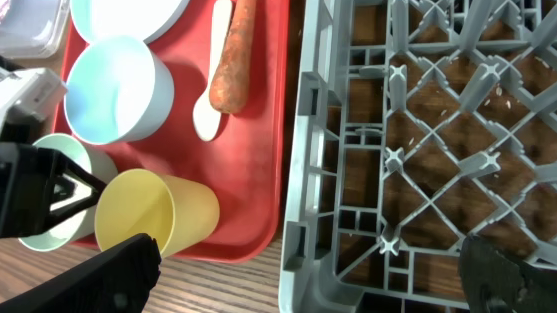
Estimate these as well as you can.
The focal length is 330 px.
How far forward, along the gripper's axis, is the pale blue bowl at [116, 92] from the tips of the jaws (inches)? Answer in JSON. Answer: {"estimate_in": 11.4}
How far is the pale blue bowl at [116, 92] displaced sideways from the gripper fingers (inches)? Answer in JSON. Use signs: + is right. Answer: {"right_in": -8.9}
